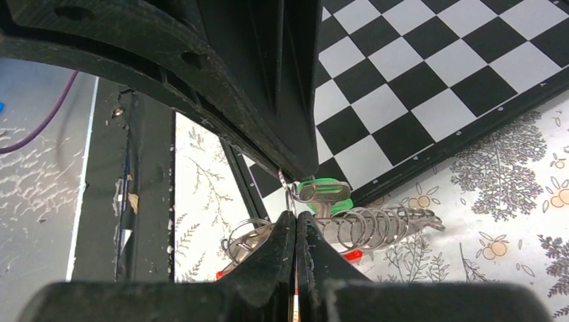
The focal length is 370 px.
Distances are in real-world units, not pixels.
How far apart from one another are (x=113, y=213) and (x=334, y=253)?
360mm

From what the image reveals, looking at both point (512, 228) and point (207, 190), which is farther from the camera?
point (207, 190)

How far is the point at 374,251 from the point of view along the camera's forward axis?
27.9 cm

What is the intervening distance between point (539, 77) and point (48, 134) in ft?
1.849

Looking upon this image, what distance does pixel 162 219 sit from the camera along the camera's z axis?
37.1cm

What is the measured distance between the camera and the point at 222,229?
33.9 centimetres

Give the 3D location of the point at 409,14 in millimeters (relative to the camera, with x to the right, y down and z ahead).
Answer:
(116, -136, 337)

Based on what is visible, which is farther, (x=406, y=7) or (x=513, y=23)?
(x=406, y=7)

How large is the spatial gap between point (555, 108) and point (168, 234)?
35.4 centimetres

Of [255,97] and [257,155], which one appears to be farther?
[257,155]

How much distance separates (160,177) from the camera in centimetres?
39.5

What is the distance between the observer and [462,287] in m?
0.032

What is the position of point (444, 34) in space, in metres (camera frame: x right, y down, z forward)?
(0.139, -0.111, 0.315)

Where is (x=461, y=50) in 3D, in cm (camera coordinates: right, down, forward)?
(14.9, -9.3, 30.2)

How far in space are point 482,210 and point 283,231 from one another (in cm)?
20.9

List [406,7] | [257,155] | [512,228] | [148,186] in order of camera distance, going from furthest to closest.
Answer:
[148,186] → [406,7] → [512,228] → [257,155]

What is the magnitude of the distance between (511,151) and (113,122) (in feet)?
1.410

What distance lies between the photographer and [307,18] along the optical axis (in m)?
0.147

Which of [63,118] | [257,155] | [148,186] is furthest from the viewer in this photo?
[63,118]

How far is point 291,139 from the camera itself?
0.151 metres

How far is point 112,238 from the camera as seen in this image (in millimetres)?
381

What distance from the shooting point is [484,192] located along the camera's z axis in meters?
0.267

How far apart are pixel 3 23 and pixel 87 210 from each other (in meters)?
0.362
